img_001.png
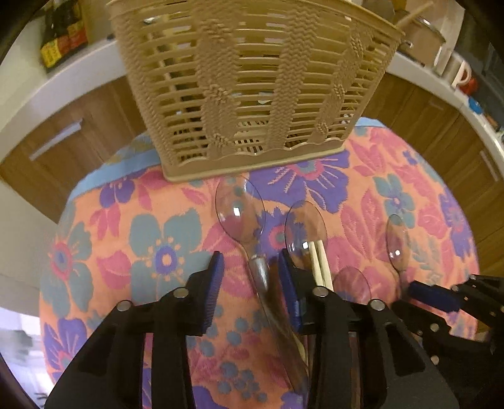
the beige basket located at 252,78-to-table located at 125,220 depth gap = 4 cm.
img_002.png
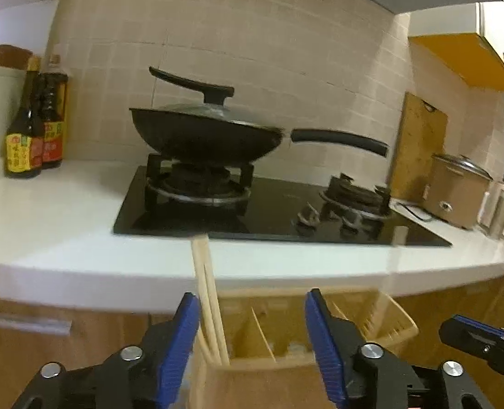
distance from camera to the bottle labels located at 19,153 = 45 cm.
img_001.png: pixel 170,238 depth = 13 cm.
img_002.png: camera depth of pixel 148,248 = 32 cm.
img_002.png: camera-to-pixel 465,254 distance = 55 cm.
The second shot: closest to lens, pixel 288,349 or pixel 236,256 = Pixel 288,349.
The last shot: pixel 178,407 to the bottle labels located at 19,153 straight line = 58 cm.
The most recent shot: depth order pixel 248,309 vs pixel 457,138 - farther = Pixel 457,138.
